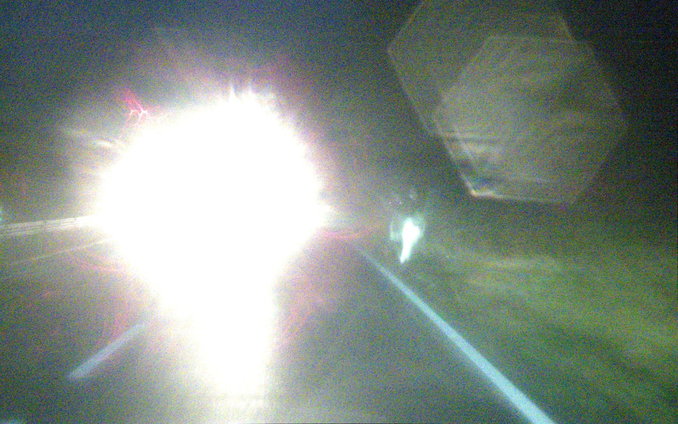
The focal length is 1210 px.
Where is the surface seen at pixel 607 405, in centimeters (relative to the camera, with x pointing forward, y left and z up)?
(864, -193, -140)

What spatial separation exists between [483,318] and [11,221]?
1432 centimetres

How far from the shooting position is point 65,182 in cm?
3320

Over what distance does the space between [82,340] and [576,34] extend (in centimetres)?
1706

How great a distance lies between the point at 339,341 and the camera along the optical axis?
12.5 m

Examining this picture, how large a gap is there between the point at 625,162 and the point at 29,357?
13743 millimetres

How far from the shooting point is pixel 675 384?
10.0 metres

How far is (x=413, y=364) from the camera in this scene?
10894mm

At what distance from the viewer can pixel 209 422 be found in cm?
812

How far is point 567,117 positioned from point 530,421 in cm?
2198

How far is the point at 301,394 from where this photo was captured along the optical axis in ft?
30.2

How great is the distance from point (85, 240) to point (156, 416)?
26.7 m

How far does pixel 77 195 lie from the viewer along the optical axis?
3868 centimetres

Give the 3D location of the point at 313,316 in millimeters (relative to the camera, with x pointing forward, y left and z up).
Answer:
(14633, 281, -1307)

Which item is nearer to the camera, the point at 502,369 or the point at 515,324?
the point at 502,369

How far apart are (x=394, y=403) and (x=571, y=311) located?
739 cm

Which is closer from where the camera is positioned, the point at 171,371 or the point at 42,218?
the point at 171,371

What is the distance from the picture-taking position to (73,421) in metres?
7.92

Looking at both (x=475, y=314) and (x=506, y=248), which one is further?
(x=506, y=248)

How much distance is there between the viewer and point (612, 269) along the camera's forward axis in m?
16.4

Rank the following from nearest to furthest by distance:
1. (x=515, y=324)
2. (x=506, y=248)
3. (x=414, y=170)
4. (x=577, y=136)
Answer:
(x=515, y=324) < (x=506, y=248) < (x=577, y=136) < (x=414, y=170)

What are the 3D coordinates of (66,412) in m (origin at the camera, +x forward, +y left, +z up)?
(8.44, 1.88, -1.42)

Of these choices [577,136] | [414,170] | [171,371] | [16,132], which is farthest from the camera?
[414,170]
